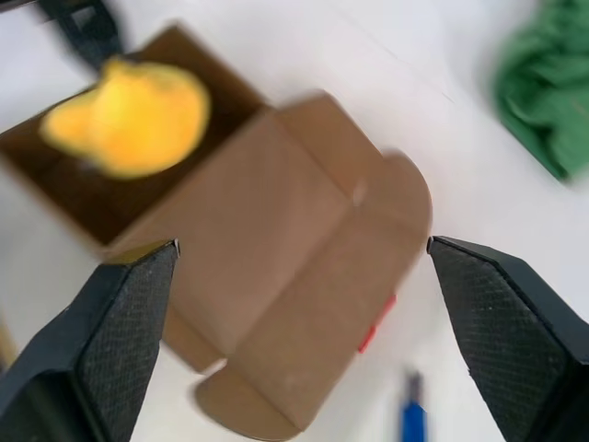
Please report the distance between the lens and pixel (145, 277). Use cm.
Somewhere near 7.7 cm.
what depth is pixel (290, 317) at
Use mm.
Depth: 234 mm.
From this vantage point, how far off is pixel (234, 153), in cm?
Around 22.3 cm.
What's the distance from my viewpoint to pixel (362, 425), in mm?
210 mm from the camera.
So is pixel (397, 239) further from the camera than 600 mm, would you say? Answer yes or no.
No.
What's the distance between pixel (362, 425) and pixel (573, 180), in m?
I'd say 0.274 m.
